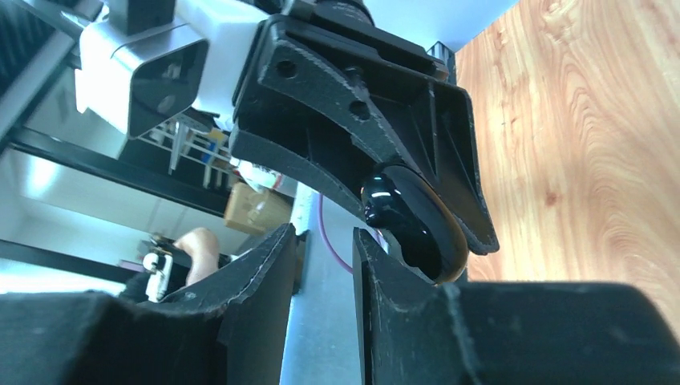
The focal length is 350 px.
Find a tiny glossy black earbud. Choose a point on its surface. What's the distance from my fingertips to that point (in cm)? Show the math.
Where the fingertips would meet: pixel (322, 232), depth ≈ 14.9 cm
Tiny glossy black earbud: pixel (404, 208), depth ≈ 12.3 cm
Forward = object depth − fingertip depth = 12.3 − 14.9 = -2.6 cm
Right of the fingertips ≈ 3.0 cm
Down from the fingertips ≈ -1.1 cm
Distance = √(forward² + right² + down²) = √((-2.6)² + 3.0² + (-1.1)²) = 4.1 cm
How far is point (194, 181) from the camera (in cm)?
403.1
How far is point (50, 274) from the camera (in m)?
3.251
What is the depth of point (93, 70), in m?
0.127
